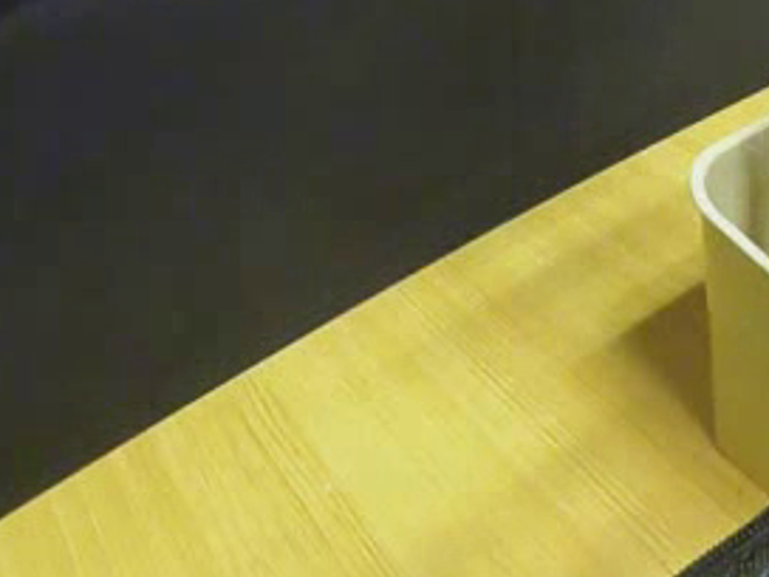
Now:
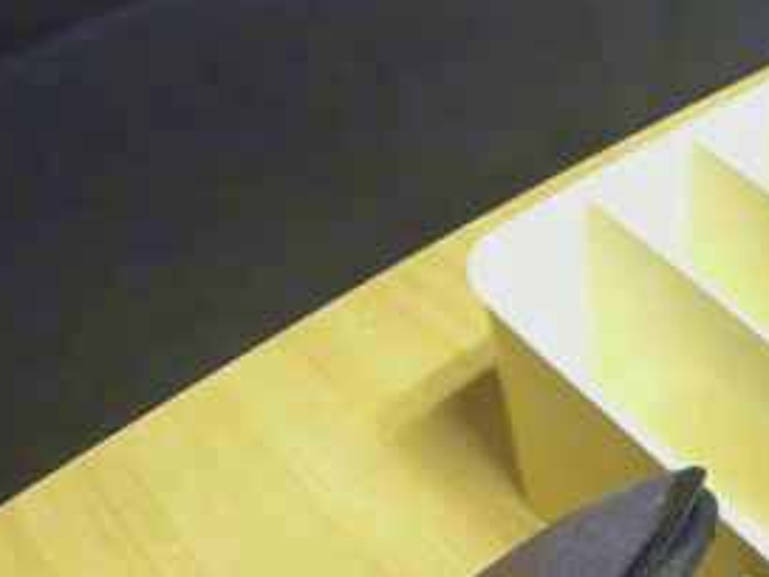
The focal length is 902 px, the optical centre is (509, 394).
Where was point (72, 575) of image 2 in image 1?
[211, 514]
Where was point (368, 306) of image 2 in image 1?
[538, 235]
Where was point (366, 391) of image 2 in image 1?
[537, 321]
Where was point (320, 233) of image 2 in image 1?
[494, 155]
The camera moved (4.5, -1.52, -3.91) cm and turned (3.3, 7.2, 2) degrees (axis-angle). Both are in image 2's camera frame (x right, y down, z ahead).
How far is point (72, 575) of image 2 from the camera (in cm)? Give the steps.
In image 1: (211, 514)
Lens distortion: too large to triangulate
Depth ≈ 52.2 cm
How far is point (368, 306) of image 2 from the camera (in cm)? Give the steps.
In image 1: (538, 235)
Lens distortion: too large to triangulate
Depth ≈ 67.6 cm
